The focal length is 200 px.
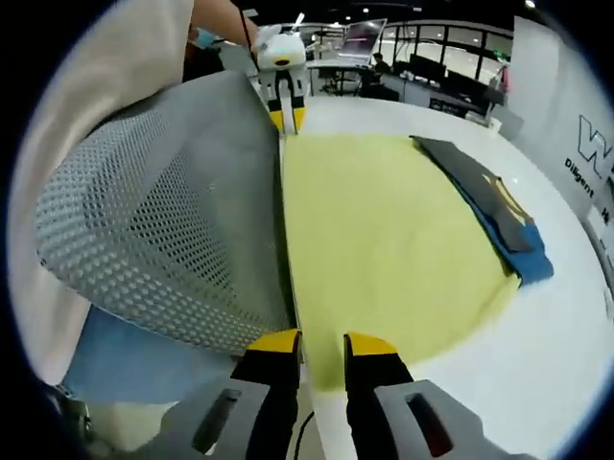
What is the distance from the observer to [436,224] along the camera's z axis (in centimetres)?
20.5

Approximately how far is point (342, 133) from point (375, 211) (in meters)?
0.214

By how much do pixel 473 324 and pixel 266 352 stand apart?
173mm

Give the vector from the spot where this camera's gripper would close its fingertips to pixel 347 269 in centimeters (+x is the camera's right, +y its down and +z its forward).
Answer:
(1.4, -3.0, 4.1)

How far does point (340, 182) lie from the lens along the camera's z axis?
244 mm

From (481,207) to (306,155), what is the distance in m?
0.276

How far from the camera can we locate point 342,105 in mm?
489

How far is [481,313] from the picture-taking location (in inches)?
5.41

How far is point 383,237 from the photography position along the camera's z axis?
192 mm

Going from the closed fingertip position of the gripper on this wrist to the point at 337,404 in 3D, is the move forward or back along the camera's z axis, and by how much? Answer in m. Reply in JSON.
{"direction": "back", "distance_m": 0.025}

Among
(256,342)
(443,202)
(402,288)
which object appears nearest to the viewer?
(256,342)

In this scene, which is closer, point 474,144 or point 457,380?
point 457,380

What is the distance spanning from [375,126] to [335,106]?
0.564 ft

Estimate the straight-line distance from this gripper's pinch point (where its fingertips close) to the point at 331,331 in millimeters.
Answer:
14

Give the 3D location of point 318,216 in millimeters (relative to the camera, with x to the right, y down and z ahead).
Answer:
(0, -24, 206)

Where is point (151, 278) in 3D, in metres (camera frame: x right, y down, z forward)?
(-0.062, 0.014, 0.055)

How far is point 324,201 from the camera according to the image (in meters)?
0.220

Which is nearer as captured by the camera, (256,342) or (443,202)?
(256,342)

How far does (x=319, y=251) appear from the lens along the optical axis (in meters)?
0.179

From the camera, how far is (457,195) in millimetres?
245

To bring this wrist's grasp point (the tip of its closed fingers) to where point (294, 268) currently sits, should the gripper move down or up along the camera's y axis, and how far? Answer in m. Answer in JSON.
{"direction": "up", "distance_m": 0.031}

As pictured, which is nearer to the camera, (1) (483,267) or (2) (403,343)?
(2) (403,343)

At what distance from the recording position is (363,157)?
28.7 cm

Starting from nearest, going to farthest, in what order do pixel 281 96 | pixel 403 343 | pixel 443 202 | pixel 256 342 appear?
pixel 256 342 < pixel 403 343 < pixel 443 202 < pixel 281 96

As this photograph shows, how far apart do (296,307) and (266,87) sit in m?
0.344

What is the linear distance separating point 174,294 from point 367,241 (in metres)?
0.163

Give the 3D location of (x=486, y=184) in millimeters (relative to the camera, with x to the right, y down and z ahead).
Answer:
(316, -104, 273)
